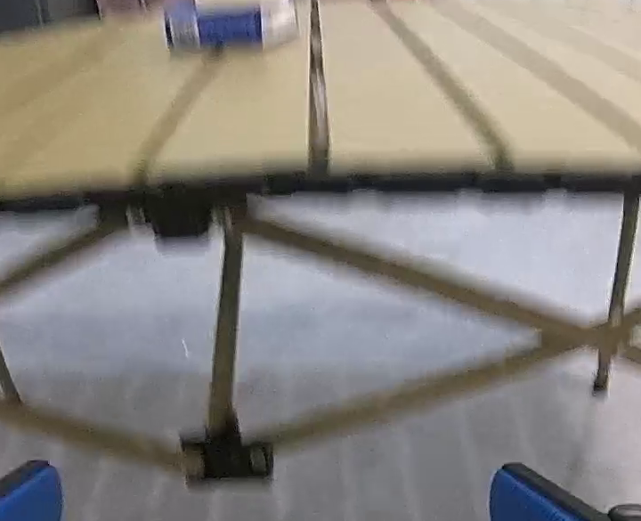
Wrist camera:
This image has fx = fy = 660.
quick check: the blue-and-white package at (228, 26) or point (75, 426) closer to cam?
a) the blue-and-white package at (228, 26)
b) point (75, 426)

b

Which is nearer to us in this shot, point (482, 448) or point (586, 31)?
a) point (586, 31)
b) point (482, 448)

a

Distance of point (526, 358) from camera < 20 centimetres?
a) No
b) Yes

a

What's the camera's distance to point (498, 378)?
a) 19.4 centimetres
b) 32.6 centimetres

b

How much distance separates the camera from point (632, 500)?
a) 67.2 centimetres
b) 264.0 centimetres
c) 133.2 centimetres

a

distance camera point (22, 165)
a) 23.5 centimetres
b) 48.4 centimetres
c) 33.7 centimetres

a

